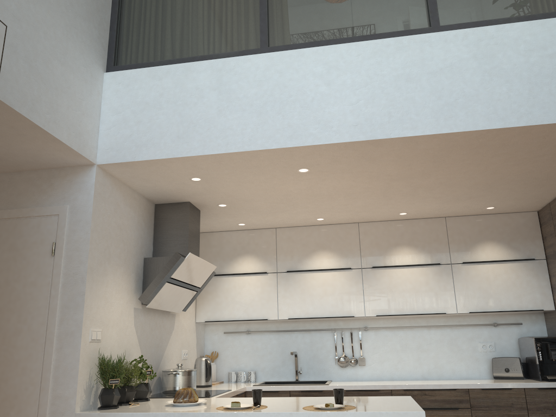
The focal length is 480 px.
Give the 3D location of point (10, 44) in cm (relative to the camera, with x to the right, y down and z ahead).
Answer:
(-138, -85, 248)

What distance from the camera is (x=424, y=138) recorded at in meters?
2.96

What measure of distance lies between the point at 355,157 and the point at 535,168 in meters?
1.39

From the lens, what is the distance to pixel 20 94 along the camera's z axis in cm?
254

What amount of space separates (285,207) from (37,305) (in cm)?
214

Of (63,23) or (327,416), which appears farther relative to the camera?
(63,23)

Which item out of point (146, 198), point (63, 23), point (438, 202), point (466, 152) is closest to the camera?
point (63, 23)

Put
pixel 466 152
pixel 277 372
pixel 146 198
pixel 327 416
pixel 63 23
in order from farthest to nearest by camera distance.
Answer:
pixel 277 372
pixel 146 198
pixel 466 152
pixel 63 23
pixel 327 416

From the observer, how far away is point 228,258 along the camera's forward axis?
5080 millimetres

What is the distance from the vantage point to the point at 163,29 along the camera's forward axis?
3508 millimetres

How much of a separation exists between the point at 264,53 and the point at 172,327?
2542mm

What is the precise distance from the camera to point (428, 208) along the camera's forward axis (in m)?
4.49

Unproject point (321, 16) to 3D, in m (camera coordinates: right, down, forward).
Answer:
(0.30, -1.32, 3.31)

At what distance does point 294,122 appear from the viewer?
3077mm

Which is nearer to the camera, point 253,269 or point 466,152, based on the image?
point 466,152

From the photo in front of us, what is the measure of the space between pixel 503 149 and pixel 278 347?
119 inches

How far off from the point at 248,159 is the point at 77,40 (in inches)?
53.0

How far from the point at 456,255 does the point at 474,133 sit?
2.08 m

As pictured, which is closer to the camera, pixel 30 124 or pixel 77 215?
pixel 30 124

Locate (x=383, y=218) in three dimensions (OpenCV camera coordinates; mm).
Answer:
(1046, 95, 4792)

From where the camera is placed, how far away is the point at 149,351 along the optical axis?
12.6ft

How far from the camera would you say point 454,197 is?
419 centimetres

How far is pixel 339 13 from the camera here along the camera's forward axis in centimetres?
329
